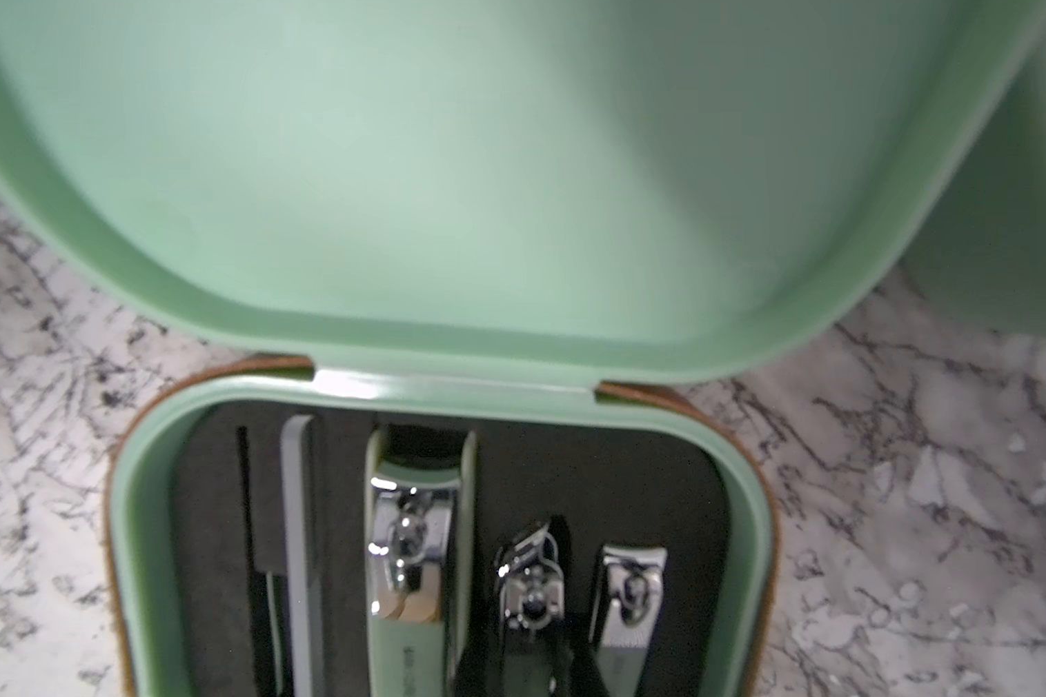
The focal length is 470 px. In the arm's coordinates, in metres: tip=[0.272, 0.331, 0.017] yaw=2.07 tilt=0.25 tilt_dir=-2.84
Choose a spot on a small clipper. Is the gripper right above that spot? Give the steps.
Small clipper: pixel (628, 579)
Going straight down, the gripper lands at: (531, 647)
Error right in the image: about 0.016 m
Error up in the image: about 0.022 m
Image right, in the arm's axes = (cos(yaw), sin(yaw)) = (cos(2.07), sin(2.07)) = (-0.479, 0.878)
Image up, in the arm's axes = (-sin(yaw), cos(yaw)) = (-0.878, -0.479)
Move = error right * image right + error up * image up = 0.016 * (-0.479, 0.878) + 0.022 * (-0.878, -0.479) = (-0.027, 0.004) m
Goal = tip + move = (0.272, 0.331) + (-0.027, 0.004) = (0.245, 0.335) m
Length of the move = sqrt((-0.027)^2 + 0.004^2) = 0.027 m
Lined up (within 0.02 m)? 0.027 >= 0.02, so no
